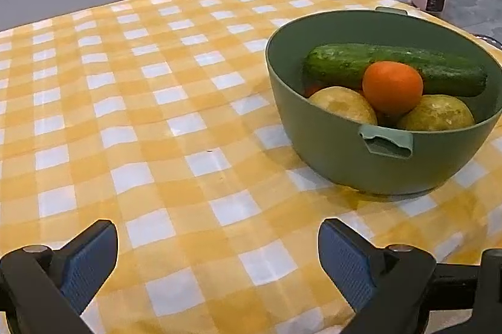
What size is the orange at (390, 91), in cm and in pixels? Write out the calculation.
True span ≈ 3.9 cm
Endpoints: (383, 113), (400, 62)
Span in the image = √((400 - 383)² + (113 - 62)²) = 54 px
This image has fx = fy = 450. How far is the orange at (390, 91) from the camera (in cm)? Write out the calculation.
Distance from the camera = focal length × true span / span in the image = 450 × 3.9 / 54 = 32.5 cm
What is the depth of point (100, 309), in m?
0.25
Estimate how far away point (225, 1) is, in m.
0.66
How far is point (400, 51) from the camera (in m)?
0.34
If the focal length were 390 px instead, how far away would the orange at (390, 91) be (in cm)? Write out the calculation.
Distance from the camera = focal length × true span / span in the image = 390 × 3.9 / 54 = 28.2 cm
